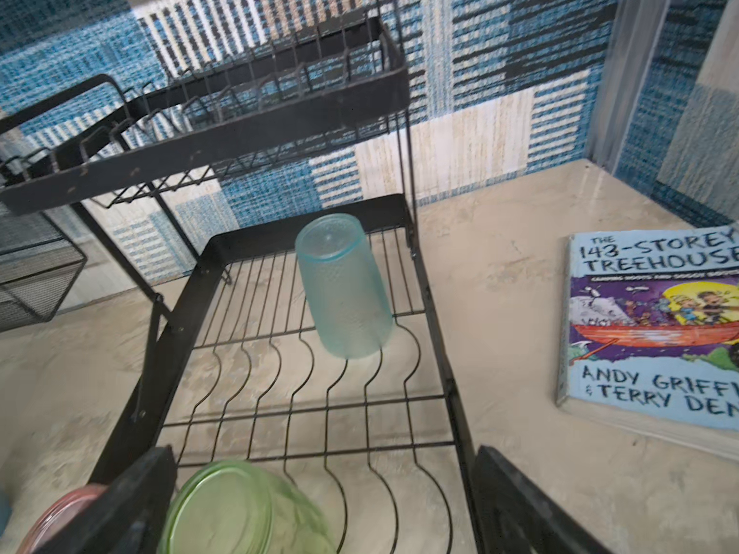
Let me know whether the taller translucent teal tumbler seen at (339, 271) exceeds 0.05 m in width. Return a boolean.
True
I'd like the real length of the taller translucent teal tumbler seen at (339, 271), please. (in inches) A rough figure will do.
5 in or so.
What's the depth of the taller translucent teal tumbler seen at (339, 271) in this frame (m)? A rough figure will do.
0.26 m or so.
